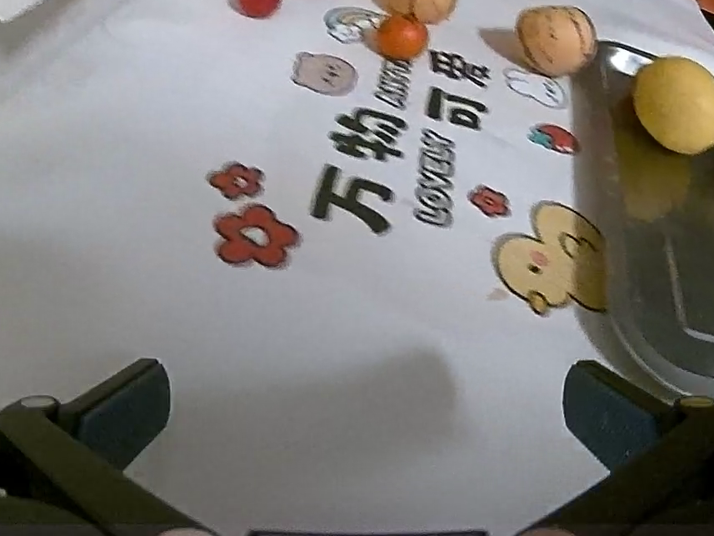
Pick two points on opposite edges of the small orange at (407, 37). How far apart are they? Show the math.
Actual size ≈ 3.0 cm
Edges: (374, 37), (427, 37)
Size in pixels = 427 − 374 = 53 px
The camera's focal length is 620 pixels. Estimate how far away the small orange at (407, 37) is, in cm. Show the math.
Distance from the camera = focal length × actual size / size in pixels = 620 × 3.0 / 53 = 35.1 cm
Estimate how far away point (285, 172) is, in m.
0.252
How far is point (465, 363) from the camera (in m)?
0.202
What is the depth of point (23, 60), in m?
0.253
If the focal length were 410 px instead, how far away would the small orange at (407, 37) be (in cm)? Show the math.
Distance from the camera = focal length × actual size / size in pixels = 410 × 3.0 / 53 = 23.2 cm
